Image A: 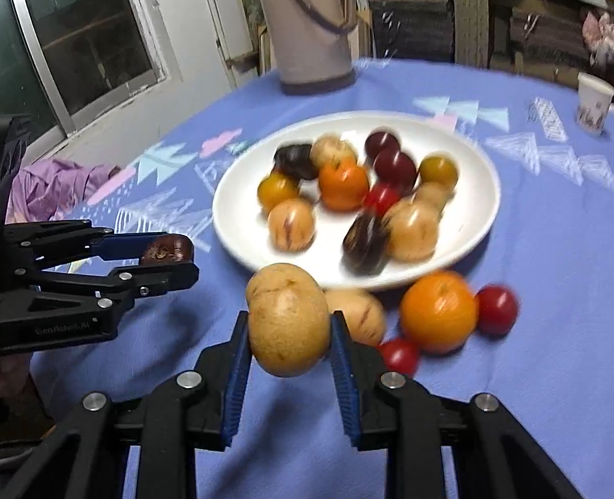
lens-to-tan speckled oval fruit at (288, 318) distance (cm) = 11
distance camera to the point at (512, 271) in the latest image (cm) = 20
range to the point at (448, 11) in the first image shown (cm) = 97
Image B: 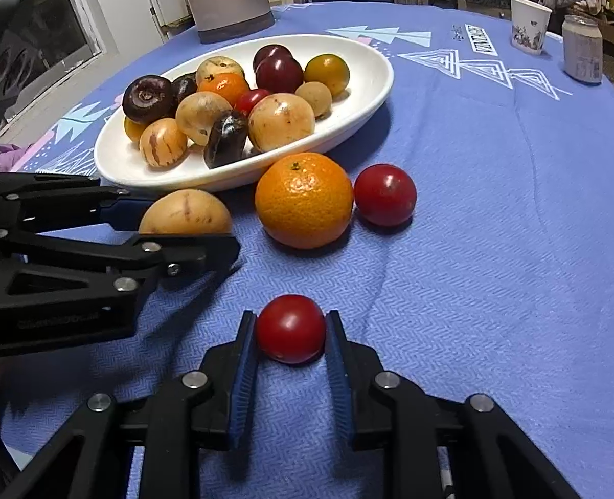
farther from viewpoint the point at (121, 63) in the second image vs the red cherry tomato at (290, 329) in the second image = point at (121, 63) in the second image
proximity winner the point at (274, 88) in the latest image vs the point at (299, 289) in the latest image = point at (299, 289) in the latest image
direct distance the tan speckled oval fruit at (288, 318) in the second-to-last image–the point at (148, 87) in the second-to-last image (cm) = 158
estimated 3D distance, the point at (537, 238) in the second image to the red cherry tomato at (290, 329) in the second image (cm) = 14
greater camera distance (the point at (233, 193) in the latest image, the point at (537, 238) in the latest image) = point at (233, 193) in the latest image
